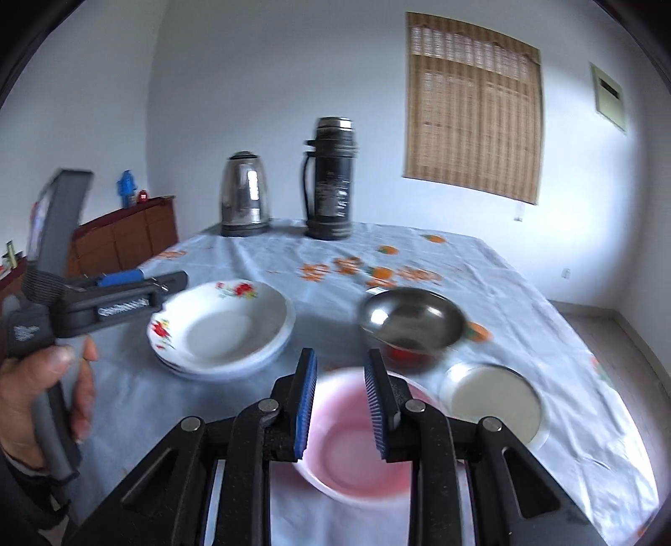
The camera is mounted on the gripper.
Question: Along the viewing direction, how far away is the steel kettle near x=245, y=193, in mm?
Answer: 662 millimeters

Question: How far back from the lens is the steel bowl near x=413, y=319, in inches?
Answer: 11.7 inches

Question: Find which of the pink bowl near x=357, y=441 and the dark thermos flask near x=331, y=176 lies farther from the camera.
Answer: the dark thermos flask

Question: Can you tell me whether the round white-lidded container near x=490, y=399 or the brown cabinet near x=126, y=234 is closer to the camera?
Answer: the round white-lidded container

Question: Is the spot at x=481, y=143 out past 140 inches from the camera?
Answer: nope

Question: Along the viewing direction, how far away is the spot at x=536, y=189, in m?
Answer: 1.517 meters

